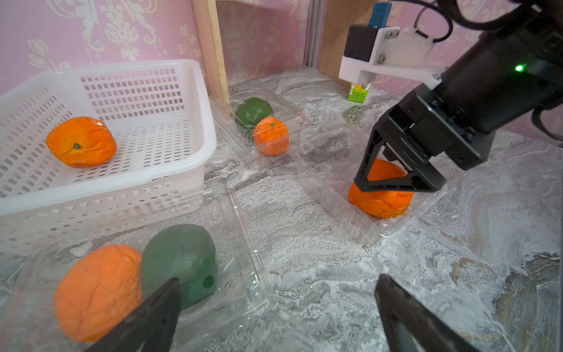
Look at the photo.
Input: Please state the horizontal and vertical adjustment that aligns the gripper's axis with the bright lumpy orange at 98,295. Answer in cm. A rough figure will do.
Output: Shift 14 cm left and 6 cm down.
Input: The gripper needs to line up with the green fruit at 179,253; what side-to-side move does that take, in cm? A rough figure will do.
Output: It comes to 8 cm left.
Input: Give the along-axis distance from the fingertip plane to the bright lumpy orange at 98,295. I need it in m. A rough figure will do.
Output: 0.03 m ahead.
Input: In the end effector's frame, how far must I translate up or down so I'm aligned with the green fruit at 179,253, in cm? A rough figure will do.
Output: Shift 4 cm down.
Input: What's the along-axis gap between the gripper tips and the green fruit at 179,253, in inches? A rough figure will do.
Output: Looks like 2 in.
